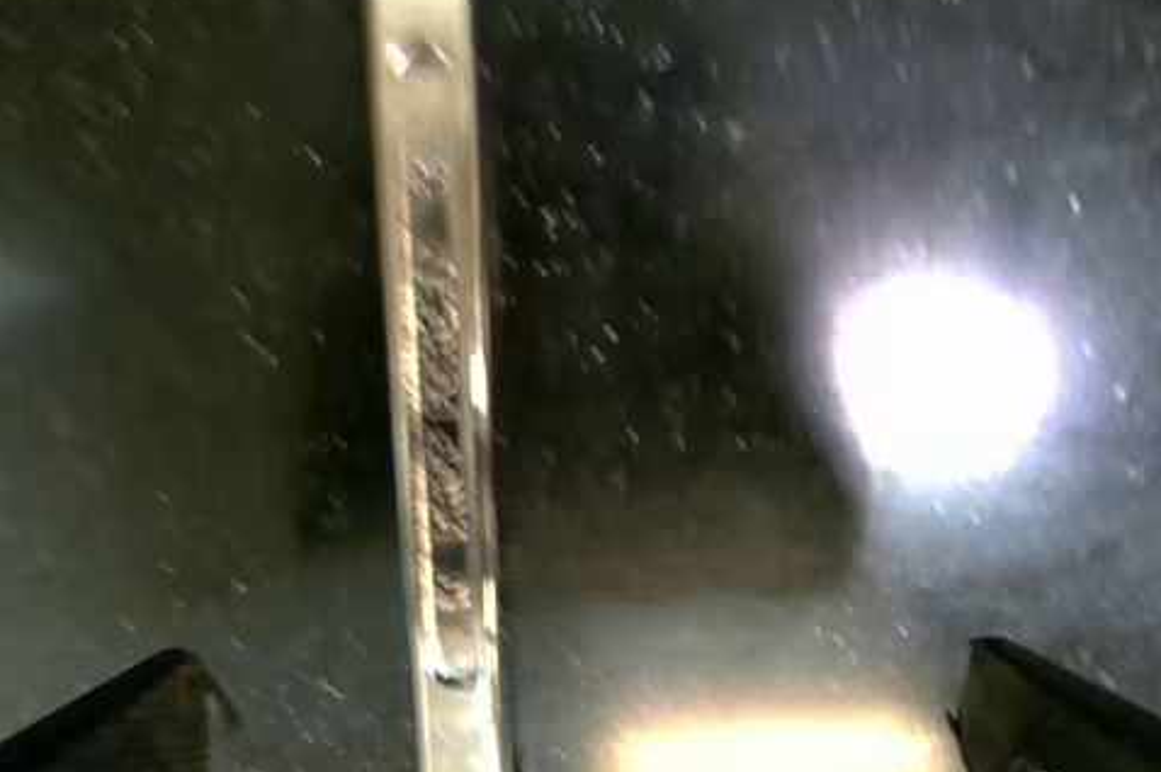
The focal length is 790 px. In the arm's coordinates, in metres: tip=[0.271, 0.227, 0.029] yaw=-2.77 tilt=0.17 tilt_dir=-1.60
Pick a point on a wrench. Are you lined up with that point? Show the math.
Wrench: at (433, 404)
Spot straight below the gripper: (564, 586)
Error right in the picture ≈ -0.018 m
Error up in the picture ≈ 0.030 m
Picture right, in the arm's axes = (cos(yaw), sin(yaw)) = (cos(-2.77), sin(-2.77)) = (-0.932, -0.363)
Picture up, in the arm's axes = (-sin(yaw), cos(yaw)) = (0.363, -0.932)
Move = error right · picture right + error up · picture up = -0.018 · (-0.932, -0.363) + 0.030 · (0.363, -0.932) = (0.028, -0.021) m
New position = tip + move = (0.271, 0.227) + (0.028, -0.021) = (0.299, 0.206) m
Distance to move = √(0.028² + (-0.021)²) = 0.035 m
Lined up (within 0.02 m)? 0.035 ≥ 0.02, so no
